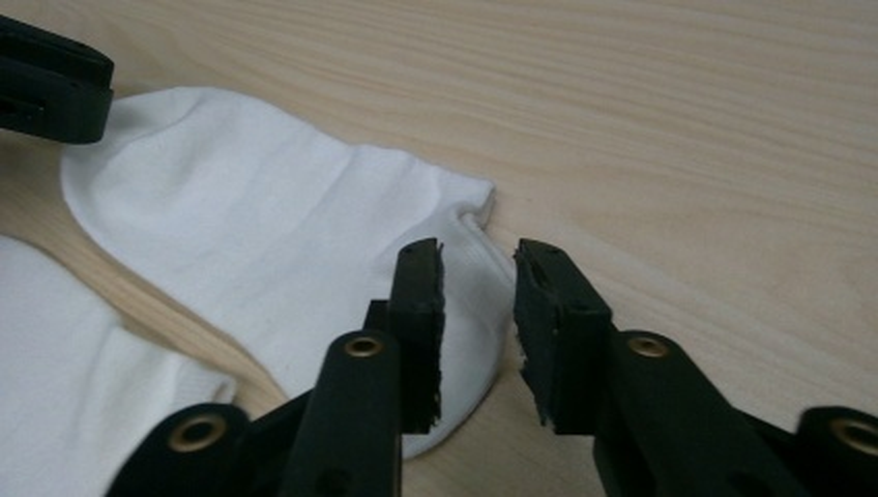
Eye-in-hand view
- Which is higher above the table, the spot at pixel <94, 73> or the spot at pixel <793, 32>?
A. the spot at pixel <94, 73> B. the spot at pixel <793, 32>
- A.
